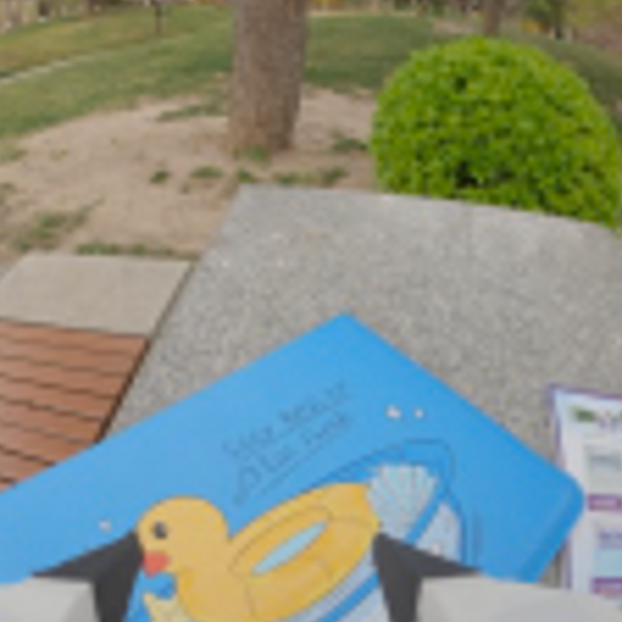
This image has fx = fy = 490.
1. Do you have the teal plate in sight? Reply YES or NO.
NO
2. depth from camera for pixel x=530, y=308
approx. 47.0 centimetres
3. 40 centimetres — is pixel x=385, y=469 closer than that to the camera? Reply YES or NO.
YES
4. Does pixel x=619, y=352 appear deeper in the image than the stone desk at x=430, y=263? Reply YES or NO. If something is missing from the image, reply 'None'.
NO
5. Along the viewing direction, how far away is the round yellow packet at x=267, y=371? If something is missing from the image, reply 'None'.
None
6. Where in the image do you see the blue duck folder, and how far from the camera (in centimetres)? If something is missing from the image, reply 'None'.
x=274, y=530, 23.5 centimetres
